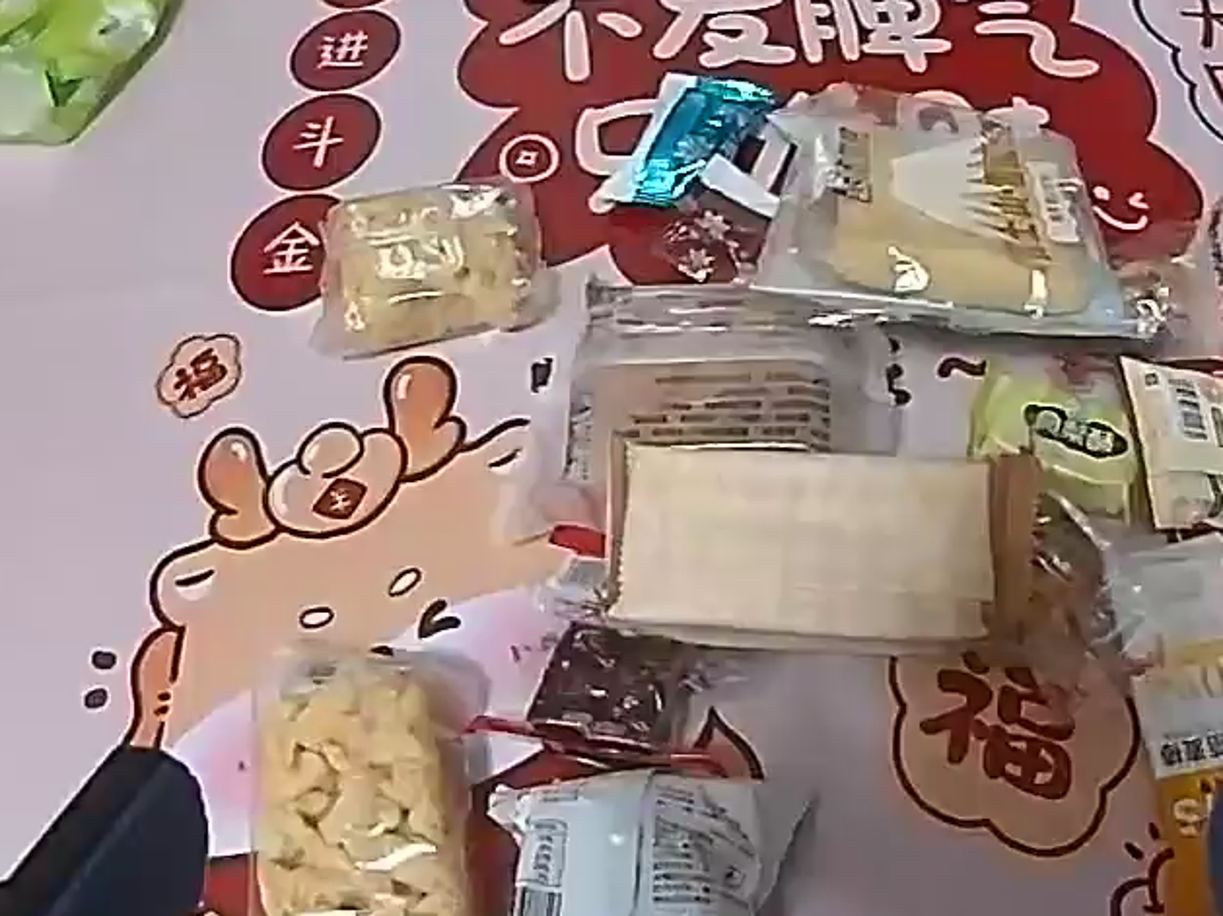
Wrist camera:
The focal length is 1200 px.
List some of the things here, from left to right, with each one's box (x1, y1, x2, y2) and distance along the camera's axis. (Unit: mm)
1. clear bag of snacks: [321, 181, 550, 356]; 433 mm
2. beige rectangular package: [609, 445, 1034, 653]; 351 mm
3. blue foil packet: [612, 74, 782, 208]; 487 mm
4. clear bag of snacks: [756, 88, 1136, 342]; 416 mm
5. clear bag of snacks: [994, 482, 1118, 683]; 351 mm

